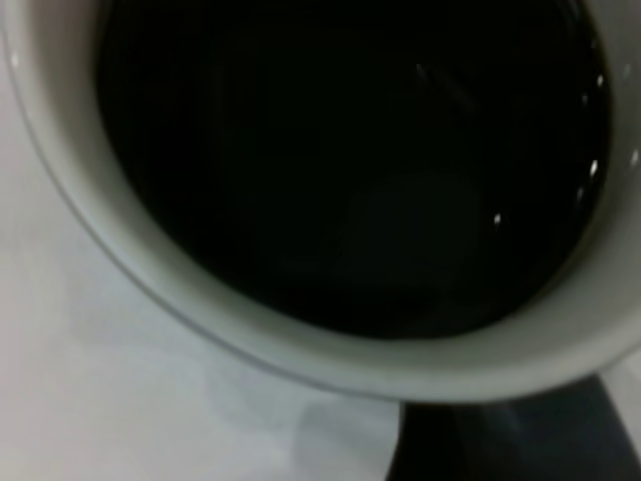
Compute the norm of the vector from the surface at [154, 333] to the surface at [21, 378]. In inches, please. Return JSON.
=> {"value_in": 1.3}
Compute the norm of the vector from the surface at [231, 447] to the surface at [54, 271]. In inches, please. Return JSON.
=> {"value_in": 2.5}
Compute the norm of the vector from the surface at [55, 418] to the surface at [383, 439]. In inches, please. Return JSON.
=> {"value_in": 3.3}
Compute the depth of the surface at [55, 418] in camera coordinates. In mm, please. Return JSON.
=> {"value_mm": 151}
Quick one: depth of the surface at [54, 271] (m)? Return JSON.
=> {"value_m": 0.152}
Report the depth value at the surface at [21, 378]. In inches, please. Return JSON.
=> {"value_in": 5.9}
